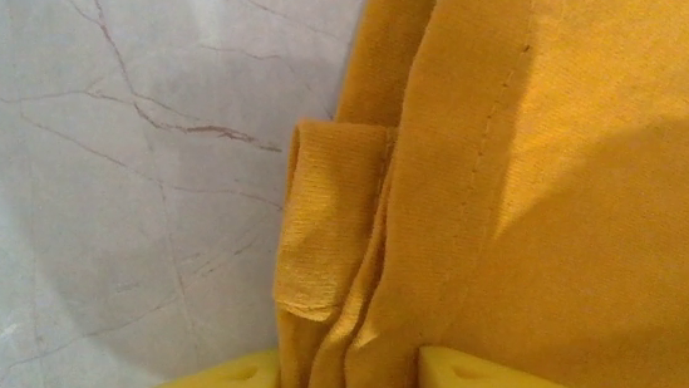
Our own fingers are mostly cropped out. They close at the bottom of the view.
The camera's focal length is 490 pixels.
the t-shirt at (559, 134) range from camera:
83mm
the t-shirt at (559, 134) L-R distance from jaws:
right: 35mm
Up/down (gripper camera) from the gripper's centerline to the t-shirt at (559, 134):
up
